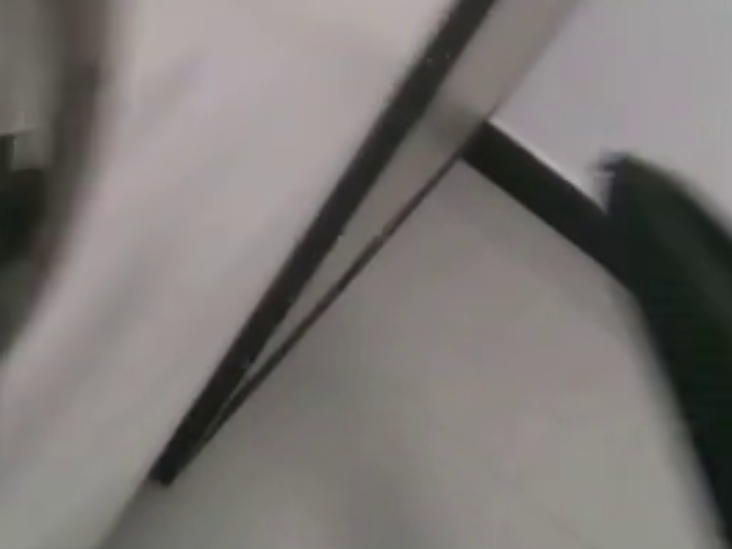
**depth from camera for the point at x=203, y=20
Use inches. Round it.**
9 in.

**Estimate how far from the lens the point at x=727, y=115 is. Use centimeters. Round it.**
114 cm.

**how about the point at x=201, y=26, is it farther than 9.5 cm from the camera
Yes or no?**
Yes.

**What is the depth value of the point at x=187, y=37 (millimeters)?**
219 mm.

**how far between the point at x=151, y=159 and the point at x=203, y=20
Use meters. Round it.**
0.05 m.

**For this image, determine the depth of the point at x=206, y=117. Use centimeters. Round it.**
27 cm.

